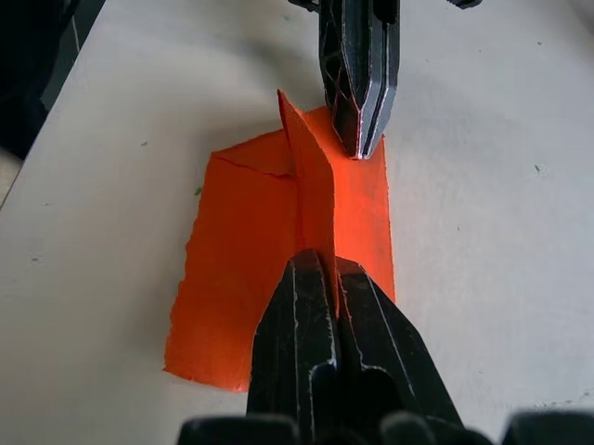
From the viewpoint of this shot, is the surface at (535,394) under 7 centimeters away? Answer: Nope
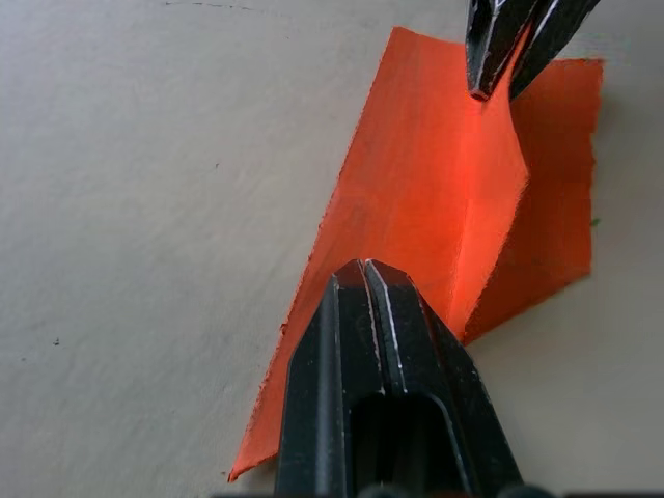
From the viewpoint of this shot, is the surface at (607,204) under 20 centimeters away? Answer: Yep
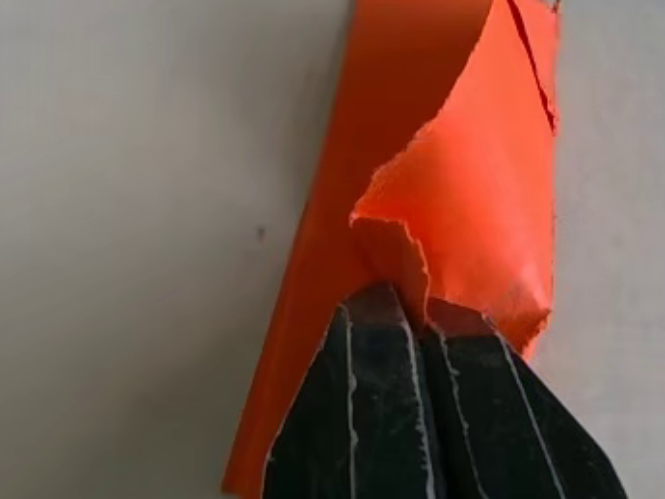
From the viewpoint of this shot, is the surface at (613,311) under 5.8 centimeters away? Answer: Nope
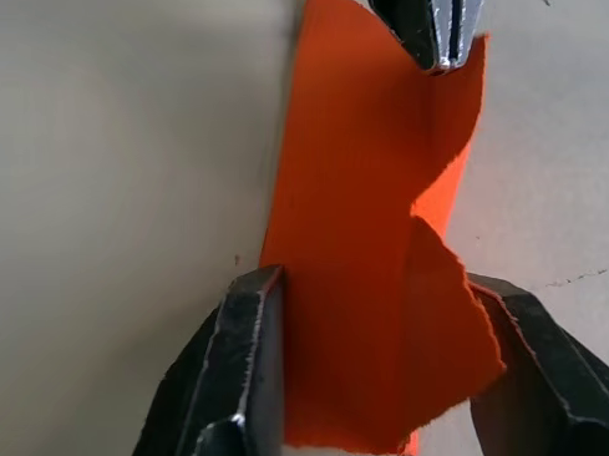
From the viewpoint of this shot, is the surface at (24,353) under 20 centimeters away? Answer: Yep
